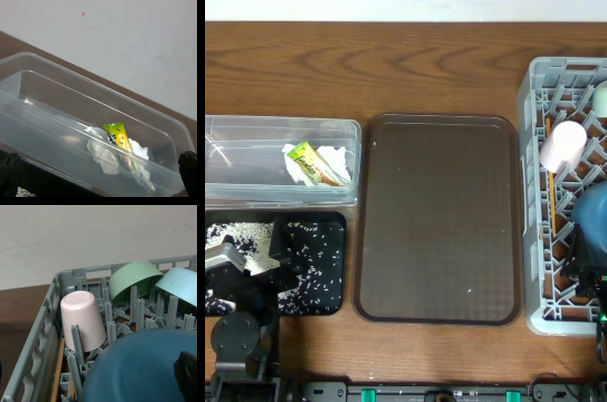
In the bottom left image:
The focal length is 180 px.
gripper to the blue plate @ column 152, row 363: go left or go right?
right

